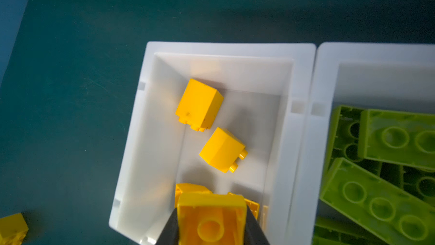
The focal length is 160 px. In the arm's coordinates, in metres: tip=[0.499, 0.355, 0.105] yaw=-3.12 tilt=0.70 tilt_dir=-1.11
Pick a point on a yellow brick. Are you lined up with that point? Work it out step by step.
Yellow brick: at (210, 239)
Going straight down, the gripper lands at: (210, 222)
Error right in the picture ≈ 0.007 m
Error up in the picture ≈ 0.002 m
Picture right, in the arm's axes = (cos(yaw), sin(yaw)) = (cos(-3.12), sin(-3.12)) = (-1.000, -0.022)
Picture up, in the arm's axes = (-sin(yaw), cos(yaw)) = (0.022, -1.000)
Move = error right × picture right + error up × picture up = 0.007 × (-1.000, -0.022) + 0.002 × (0.022, -1.000) = (-0.007, -0.002) m
Goal = tip + move = (0.499, 0.355) + (-0.007, -0.002) = (0.492, 0.353) m
Length of the move = √((-0.007)² + (-0.002)²) = 0.007 m
Lined up (within 0.02 m)? 0.007 < 0.02, so yes
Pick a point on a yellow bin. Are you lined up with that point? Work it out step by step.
Yellow bin: at (221, 47)
Going straight down, the gripper lands at: (210, 222)
Error right in the picture ≈ 0.005 m
Error up in the picture ≈ 0.110 m
Picture right, in the arm's axes = (cos(yaw), sin(yaw)) = (cos(-3.12), sin(-3.12)) = (-1.000, -0.022)
Picture up, in the arm's axes = (-sin(yaw), cos(yaw)) = (0.022, -1.000)
Move = error right × picture right + error up × picture up = 0.005 × (-1.000, -0.022) + 0.110 × (0.022, -1.000) = (-0.003, -0.110) m
Goal = tip + move = (0.499, 0.355) + (-0.003, -0.110) = (0.496, 0.245) m
Length of the move = √((-0.003)² + (-0.110)²) = 0.110 m
Lined up (within 0.02 m)? 0.110 ≥ 0.02, so no
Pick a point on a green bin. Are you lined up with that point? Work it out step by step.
Green bin: at (372, 53)
Going straight down, the gripper lands at: (210, 222)
Error right in the picture ≈ 0.089 m
Error up in the picture ≈ 0.087 m
Picture right, in the arm's axes = (cos(yaw), sin(yaw)) = (cos(-3.12), sin(-3.12)) = (-1.000, -0.022)
Picture up, in the arm's axes = (-sin(yaw), cos(yaw)) = (0.022, -1.000)
Move = error right × picture right + error up × picture up = 0.089 × (-1.000, -0.022) + 0.087 × (0.022, -1.000) = (-0.087, -0.089) m
Goal = tip + move = (0.499, 0.355) + (-0.087, -0.089) = (0.412, 0.266) m
Length of the move = √((-0.087)² + (-0.089)²) = 0.124 m
Lined up (within 0.02 m)? 0.124 ≥ 0.02, so no
